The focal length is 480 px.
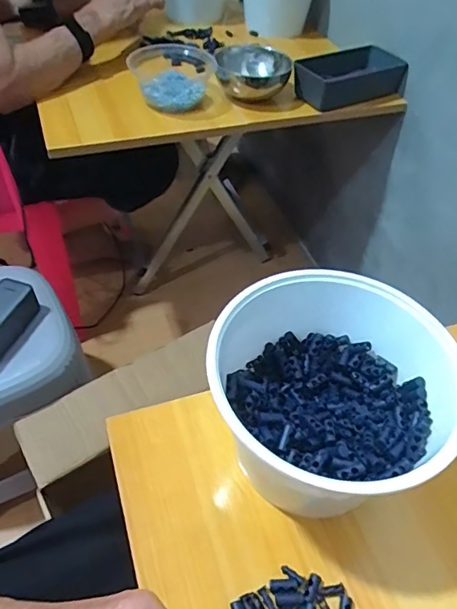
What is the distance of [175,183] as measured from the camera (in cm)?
120.3

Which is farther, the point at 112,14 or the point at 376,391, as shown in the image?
the point at 112,14

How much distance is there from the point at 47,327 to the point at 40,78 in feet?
1.208

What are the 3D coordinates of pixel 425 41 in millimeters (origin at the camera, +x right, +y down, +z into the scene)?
(327, -437, 805)

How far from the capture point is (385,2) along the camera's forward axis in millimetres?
939

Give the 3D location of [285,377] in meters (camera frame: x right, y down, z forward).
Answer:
(0.046, 0.060, 0.396)

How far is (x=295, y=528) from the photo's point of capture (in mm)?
355

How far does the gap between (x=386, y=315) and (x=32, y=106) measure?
663 millimetres

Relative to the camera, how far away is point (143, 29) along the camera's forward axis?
888 mm

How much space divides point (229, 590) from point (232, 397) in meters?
0.125

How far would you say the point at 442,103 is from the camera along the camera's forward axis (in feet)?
2.595

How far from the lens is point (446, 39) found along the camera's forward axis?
0.764 metres

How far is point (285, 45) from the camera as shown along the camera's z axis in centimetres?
101.6

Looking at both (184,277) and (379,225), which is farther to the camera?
(184,277)

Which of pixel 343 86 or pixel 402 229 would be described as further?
pixel 402 229

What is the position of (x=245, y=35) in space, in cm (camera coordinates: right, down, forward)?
(3.6, -55.5, 100.0)

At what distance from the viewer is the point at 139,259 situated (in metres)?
1.271

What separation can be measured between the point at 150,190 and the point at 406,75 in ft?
1.639

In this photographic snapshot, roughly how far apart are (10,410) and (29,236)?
0.373 meters

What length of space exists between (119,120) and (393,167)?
1.689ft

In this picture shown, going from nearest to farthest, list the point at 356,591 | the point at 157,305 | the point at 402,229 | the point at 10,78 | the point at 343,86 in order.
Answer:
the point at 356,591, the point at 10,78, the point at 343,86, the point at 402,229, the point at 157,305

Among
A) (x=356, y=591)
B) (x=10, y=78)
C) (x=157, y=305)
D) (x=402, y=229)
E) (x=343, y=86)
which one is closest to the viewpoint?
(x=356, y=591)

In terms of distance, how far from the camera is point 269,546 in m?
0.344
